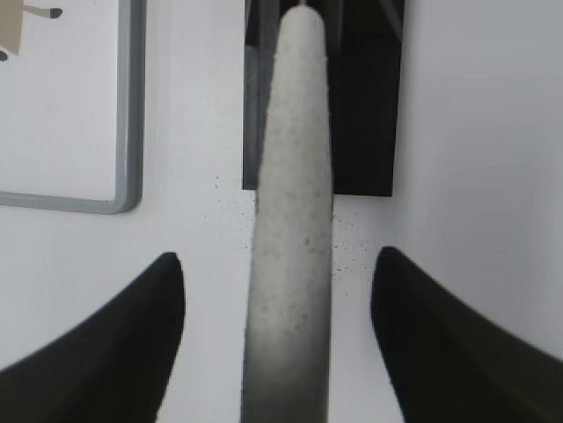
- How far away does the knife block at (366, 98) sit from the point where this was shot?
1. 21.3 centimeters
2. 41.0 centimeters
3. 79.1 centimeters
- 1. 21.3 centimeters
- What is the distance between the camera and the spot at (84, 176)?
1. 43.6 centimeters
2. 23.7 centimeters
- 2. 23.7 centimeters
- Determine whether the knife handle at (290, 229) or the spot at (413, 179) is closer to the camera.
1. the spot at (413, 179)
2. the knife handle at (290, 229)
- 2. the knife handle at (290, 229)
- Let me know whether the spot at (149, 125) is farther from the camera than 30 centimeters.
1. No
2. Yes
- 1. No
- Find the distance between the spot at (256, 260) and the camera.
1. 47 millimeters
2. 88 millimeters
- 2. 88 millimeters
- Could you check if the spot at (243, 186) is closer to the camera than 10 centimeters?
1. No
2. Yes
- 1. No
